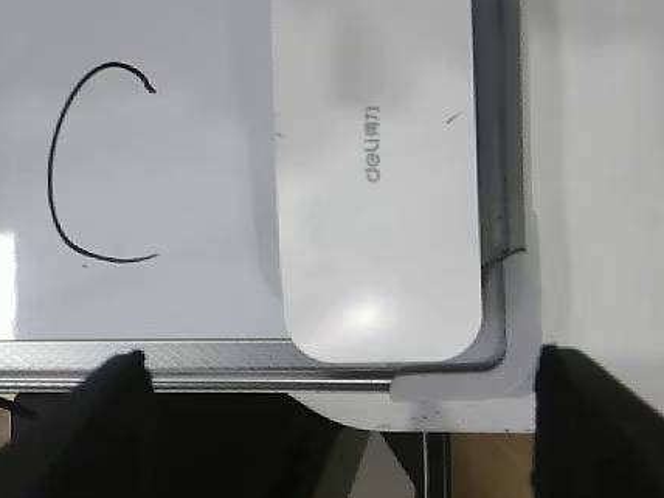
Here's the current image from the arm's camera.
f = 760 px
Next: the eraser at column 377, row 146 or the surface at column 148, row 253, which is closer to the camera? The eraser at column 377, row 146 is closer.
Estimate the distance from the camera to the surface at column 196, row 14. Depth: 10.7 in.
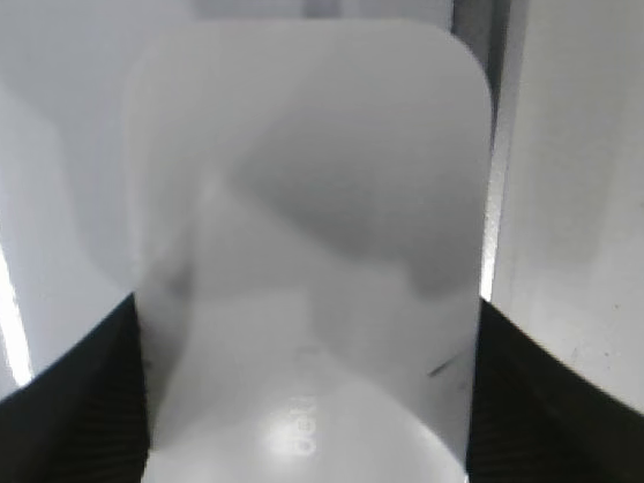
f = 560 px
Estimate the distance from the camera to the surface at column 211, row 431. Depth: 4.2 in.
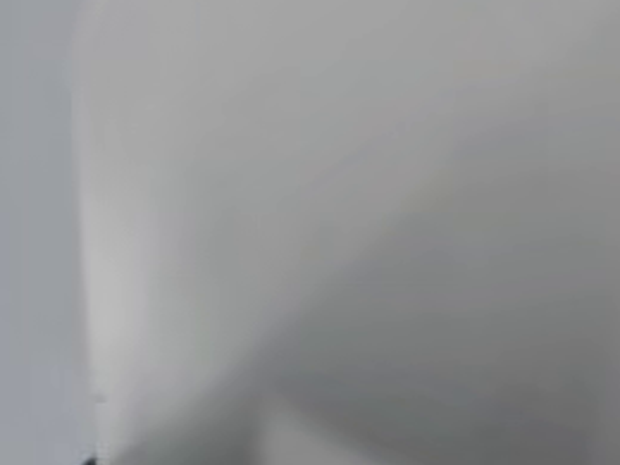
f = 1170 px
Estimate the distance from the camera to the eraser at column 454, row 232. Depth: 3.7 in.
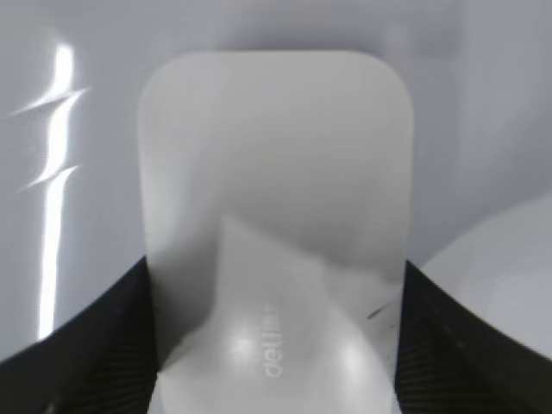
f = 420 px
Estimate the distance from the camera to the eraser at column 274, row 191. Depth: 3.8 in.
